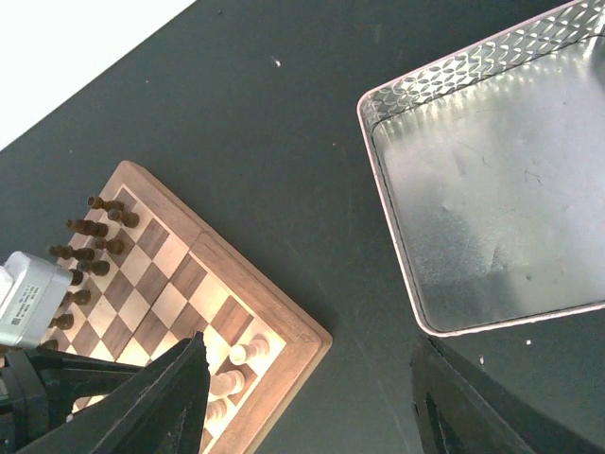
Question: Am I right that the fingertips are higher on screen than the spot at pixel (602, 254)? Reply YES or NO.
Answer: NO.

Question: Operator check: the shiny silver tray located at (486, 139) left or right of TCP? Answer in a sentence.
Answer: In the photo, the shiny silver tray located at (486, 139) is found to the right of the gripper.

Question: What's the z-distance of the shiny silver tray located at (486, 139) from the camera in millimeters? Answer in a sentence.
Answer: The distance from the camera to the shiny silver tray located at (486, 139) is 267 mm.

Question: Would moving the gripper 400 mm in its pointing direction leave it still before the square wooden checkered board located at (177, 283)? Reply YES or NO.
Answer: NO

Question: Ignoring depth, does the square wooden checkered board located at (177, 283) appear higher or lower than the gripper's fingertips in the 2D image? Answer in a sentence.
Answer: In the 2D image, the square wooden checkered board located at (177, 283) appears higher than the gripper's fingertips.

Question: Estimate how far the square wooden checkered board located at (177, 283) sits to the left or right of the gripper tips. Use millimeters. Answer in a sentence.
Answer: Lining my fingers up with the square wooden checkered board located at (177, 283) takes a sideways move of 113 mm left.

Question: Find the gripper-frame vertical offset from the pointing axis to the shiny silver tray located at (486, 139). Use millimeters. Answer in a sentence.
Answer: The tool-frame vertical offset from the gripper line to the shiny silver tray located at (486, 139) comes out to 13 mm up.

